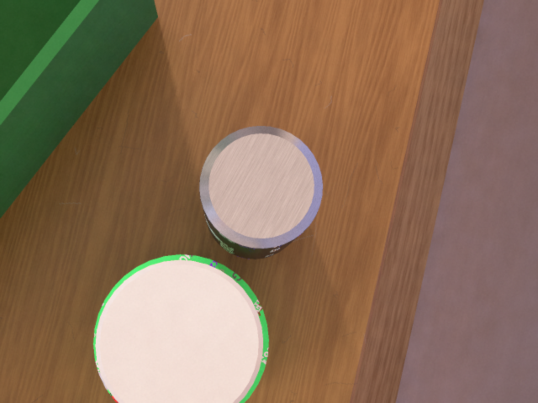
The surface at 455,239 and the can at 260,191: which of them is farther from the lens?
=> the surface at 455,239
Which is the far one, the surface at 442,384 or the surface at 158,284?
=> the surface at 442,384
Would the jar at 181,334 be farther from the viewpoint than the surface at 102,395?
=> no
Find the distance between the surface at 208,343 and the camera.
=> 451 mm
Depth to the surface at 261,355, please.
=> 453 mm
